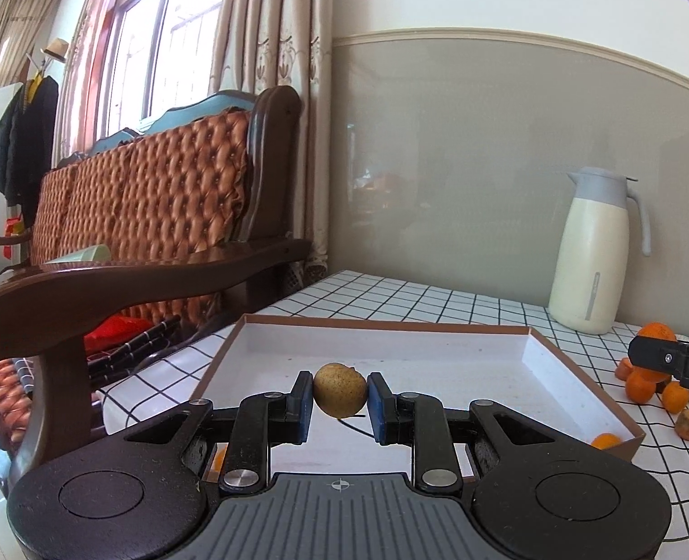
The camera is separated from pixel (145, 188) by 0.728 metres.
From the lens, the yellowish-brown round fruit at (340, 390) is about 0.135 metres away.
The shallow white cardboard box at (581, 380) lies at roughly 0.247 metres from the camera.
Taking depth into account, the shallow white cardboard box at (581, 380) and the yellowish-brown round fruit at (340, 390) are 0.253 metres apart.
